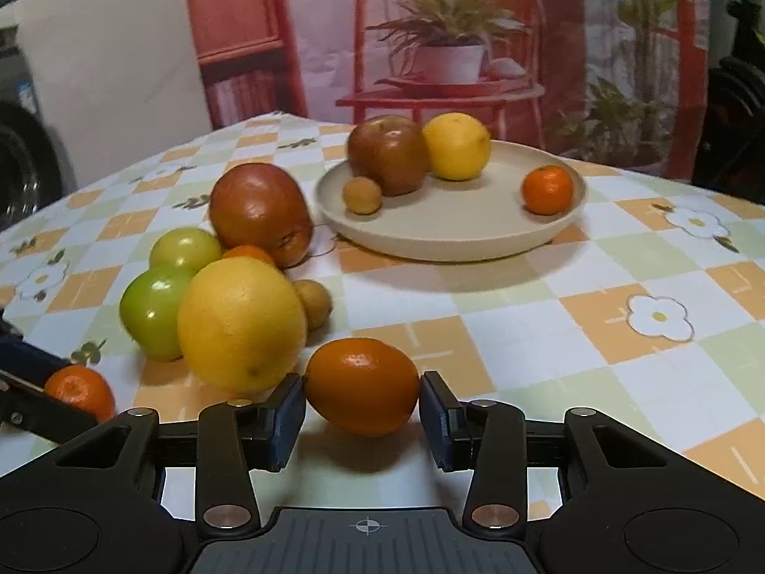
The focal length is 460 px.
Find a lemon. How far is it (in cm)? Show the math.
Pixel: (457, 146)
Opposite edges: (451, 112), (466, 180)
Size in the image = √((466 − 451)² + (180 − 112)²) = 70 px
True size ≈ 5.6 cm
Depth = focal length × true size / size in the image = 460 × 5.6 / 70 = 36.8 cm
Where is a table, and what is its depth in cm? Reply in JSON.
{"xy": [689, 369], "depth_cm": 16.8}
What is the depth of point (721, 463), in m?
0.12
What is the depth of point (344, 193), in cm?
32.4
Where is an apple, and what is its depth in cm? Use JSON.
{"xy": [388, 154], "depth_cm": 32.2}
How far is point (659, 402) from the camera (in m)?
0.16
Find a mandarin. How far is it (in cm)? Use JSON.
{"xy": [546, 190], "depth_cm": 28.7}
